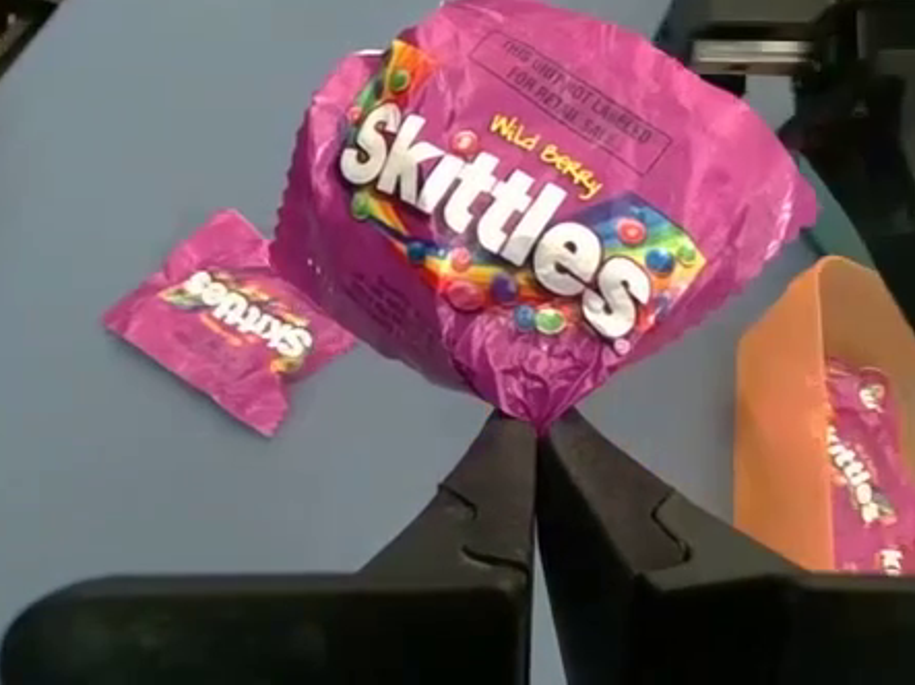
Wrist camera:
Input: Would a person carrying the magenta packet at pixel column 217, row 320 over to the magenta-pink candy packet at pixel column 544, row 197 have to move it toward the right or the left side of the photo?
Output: right
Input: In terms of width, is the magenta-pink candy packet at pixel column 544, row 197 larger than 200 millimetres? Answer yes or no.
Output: no
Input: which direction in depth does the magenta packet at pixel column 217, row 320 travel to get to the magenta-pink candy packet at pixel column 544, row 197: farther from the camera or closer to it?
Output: closer
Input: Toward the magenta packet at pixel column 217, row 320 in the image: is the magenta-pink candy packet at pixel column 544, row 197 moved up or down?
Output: down
